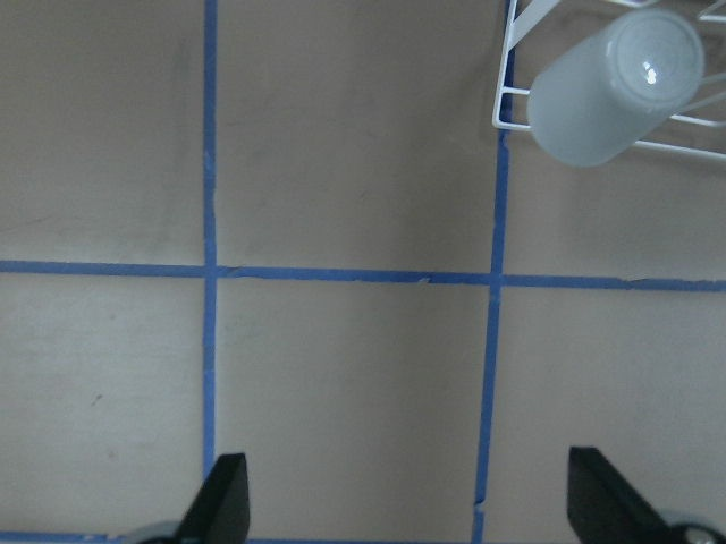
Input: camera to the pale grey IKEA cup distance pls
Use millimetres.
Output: 268mm.
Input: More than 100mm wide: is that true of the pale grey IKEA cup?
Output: No.
